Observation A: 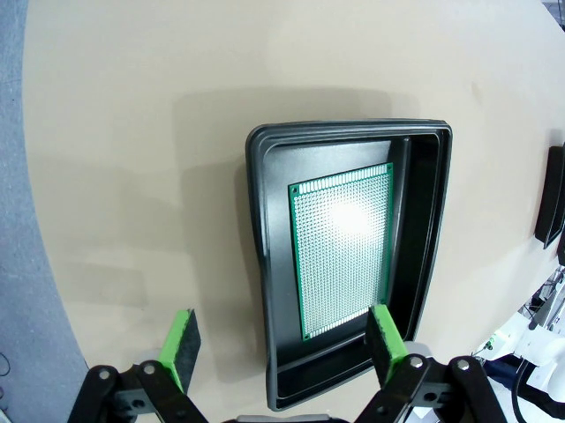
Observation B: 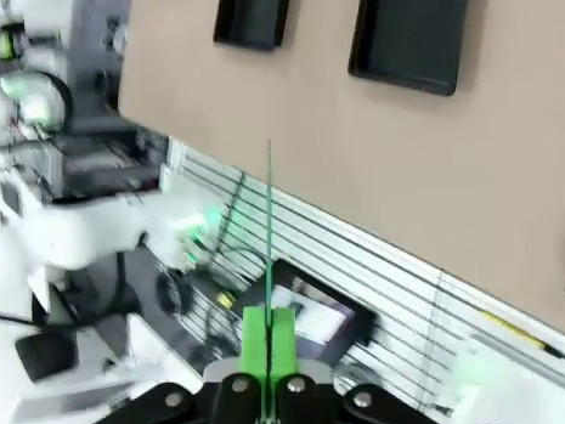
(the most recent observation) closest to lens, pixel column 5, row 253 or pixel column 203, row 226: Pixel column 5, row 253.
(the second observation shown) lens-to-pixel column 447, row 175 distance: 47.9cm.
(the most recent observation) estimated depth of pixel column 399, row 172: 52.1cm.
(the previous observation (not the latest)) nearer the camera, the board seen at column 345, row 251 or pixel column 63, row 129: Pixel column 63, row 129.
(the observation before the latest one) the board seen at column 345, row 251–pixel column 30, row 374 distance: 137.9cm.
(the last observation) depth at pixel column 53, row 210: 73.1cm.
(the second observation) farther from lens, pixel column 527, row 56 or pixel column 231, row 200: Pixel column 231, row 200.
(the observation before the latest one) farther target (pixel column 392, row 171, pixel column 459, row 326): Pixel column 459, row 326.
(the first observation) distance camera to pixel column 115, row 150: 13.0cm.
